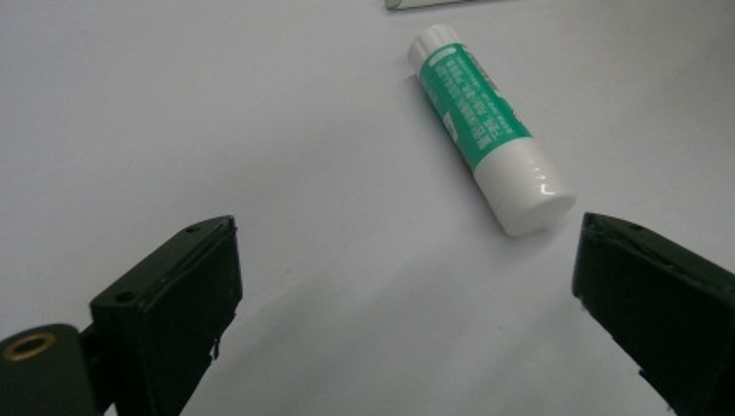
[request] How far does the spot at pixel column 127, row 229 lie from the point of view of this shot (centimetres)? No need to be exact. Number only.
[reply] 14
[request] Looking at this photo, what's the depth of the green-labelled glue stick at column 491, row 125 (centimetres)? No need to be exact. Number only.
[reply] 14
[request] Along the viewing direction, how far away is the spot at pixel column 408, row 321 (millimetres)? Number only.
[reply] 123
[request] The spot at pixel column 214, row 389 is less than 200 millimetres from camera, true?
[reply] Yes
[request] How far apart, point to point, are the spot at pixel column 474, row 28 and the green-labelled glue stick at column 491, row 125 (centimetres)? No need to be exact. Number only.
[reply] 10
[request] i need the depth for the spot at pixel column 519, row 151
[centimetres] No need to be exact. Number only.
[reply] 13
